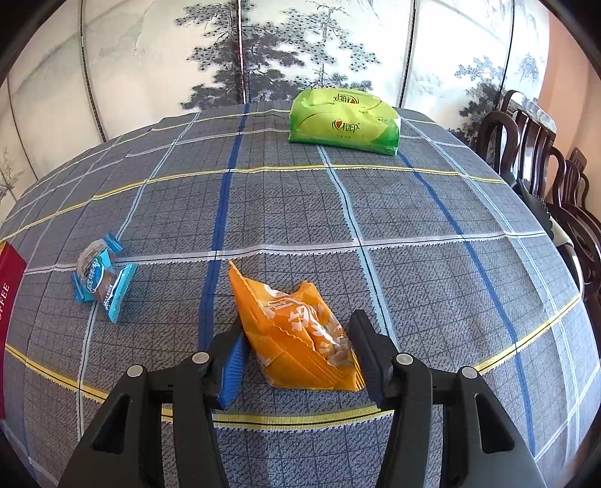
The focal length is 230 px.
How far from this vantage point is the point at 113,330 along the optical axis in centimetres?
11.3

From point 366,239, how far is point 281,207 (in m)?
0.072

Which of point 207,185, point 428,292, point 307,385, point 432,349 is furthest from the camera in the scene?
point 207,185

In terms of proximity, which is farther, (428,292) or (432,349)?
(428,292)

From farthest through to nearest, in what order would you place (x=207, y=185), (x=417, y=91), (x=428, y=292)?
(x=417, y=91), (x=207, y=185), (x=428, y=292)

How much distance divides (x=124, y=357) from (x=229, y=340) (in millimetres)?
88

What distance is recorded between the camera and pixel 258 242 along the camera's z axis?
16.2 cm

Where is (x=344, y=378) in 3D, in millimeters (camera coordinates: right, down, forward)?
(18, 52, 86)

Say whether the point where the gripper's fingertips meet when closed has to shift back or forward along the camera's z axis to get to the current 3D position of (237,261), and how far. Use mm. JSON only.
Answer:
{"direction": "forward", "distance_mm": 22}

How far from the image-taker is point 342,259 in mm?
155

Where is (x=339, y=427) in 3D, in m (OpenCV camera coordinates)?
(0.019, 0.086, 0.090)

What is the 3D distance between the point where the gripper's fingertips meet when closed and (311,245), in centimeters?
5.4

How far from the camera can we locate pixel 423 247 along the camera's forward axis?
164 millimetres

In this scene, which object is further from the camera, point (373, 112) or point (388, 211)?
point (373, 112)

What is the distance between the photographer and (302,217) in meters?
0.179

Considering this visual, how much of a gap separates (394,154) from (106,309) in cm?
32.3

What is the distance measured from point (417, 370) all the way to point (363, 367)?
2.1 cm

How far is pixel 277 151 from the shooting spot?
25.0 centimetres

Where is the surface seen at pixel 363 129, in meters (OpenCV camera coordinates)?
(0.071, -0.144, 0.231)

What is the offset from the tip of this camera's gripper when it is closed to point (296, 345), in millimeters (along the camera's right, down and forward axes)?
(-3, -1, -44)

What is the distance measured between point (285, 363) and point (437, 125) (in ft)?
1.764

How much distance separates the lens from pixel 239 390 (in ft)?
0.329

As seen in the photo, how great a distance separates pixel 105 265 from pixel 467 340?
0.843 feet

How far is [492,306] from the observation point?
12.9cm

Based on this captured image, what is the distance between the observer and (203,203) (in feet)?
0.624

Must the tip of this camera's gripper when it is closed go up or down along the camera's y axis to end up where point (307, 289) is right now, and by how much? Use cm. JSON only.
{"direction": "up", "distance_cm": 1.9}
